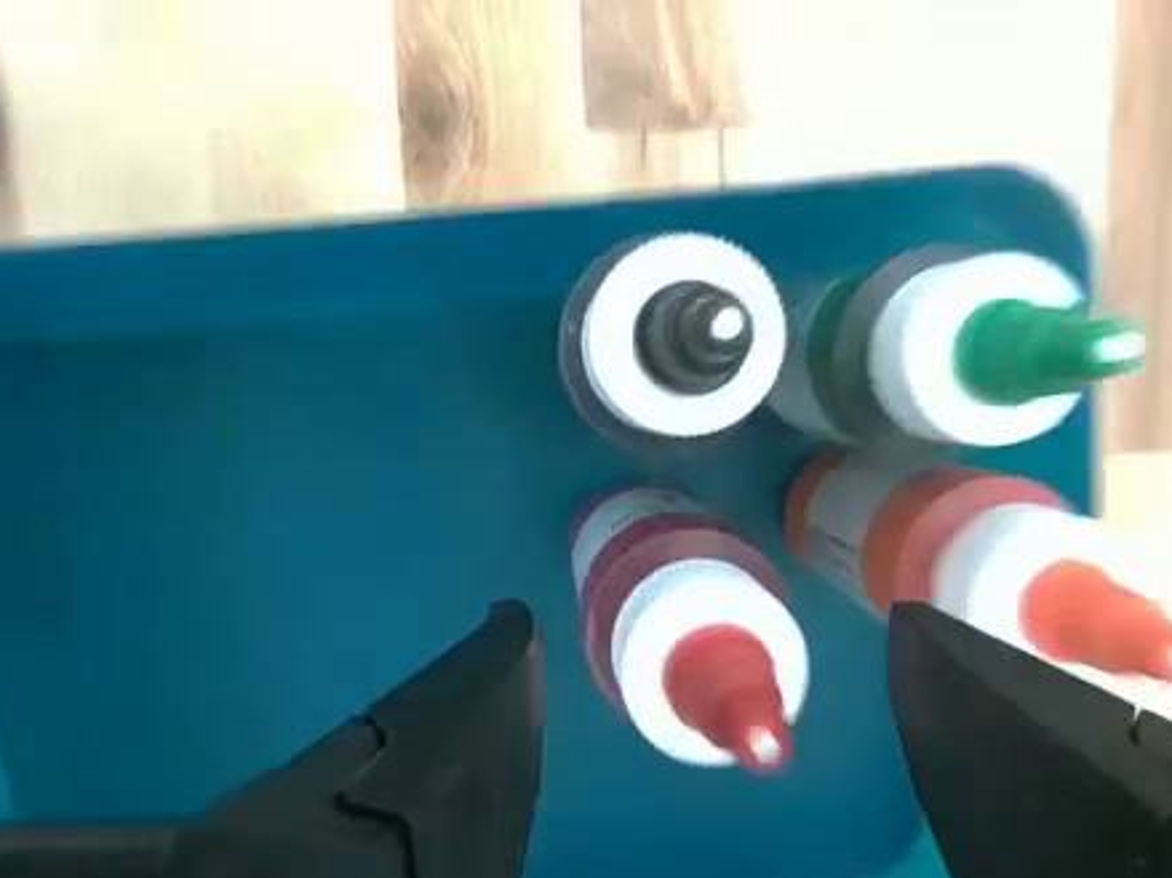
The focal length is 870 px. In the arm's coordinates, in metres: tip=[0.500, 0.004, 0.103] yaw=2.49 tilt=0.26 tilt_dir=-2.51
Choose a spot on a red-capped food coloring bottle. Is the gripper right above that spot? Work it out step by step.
Red-capped food coloring bottle: at (695, 641)
Going straight down, the gripper lands at: (705, 610)
Error right in the picture ≈ -0.001 m
Error up in the picture ≈ -0.003 m
Picture right, in the arm's axes = (cos(yaw), sin(yaw)) = (cos(2.49), sin(2.49)) = (-0.795, 0.606)
Picture up, in the arm's axes = (-sin(yaw), cos(yaw)) = (-0.606, -0.795)
Move = error right * picture right + error up * picture up = -0.001 * (-0.795, 0.606) + (-0.003) * (-0.606, -0.795) = (0.003, 0.002) m
Goal = tip + move = (0.500, 0.004) + (0.003, 0.002) = (0.503, 0.006) m
Length of the move = sqrt(0.003^2 + 0.002^2) = 0.004 m
Lined up (within 0.02 m)? 0.004 < 0.02, so yes
